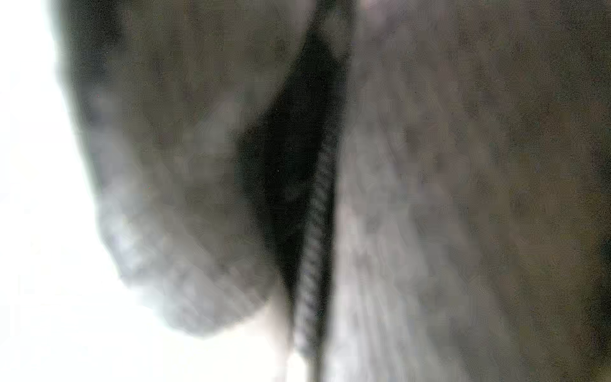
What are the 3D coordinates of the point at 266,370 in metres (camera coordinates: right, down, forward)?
(-0.015, 0.074, 0.093)

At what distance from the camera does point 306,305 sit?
0.077 metres

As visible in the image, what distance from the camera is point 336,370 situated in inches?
2.57

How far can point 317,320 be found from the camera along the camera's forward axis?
0.249 ft

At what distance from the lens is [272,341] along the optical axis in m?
0.089

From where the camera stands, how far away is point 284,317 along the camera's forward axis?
0.291 feet

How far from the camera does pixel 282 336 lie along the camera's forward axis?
8.8cm

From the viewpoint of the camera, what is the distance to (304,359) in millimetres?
62

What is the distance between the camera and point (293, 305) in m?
0.088

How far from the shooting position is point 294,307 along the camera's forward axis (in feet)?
0.284
